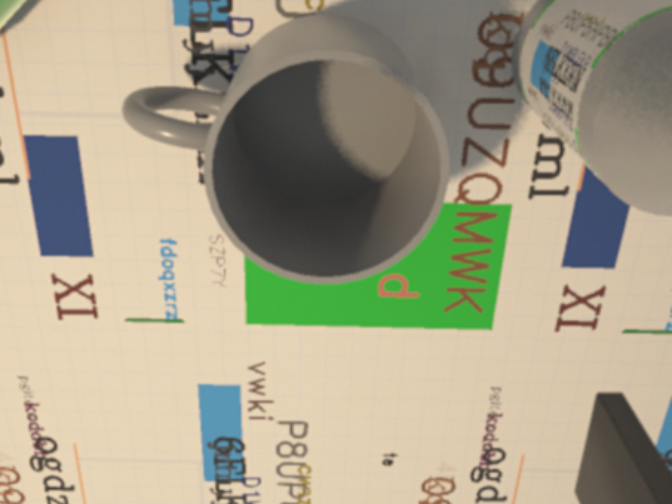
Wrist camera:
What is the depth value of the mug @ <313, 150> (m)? about 0.333 meters
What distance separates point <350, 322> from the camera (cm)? about 37.9 centimeters
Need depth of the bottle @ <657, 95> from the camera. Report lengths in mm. about 208 millimeters
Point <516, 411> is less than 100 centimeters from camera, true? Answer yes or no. yes
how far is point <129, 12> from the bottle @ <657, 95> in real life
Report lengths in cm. about 21.2 centimeters
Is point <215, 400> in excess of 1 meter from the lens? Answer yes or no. no
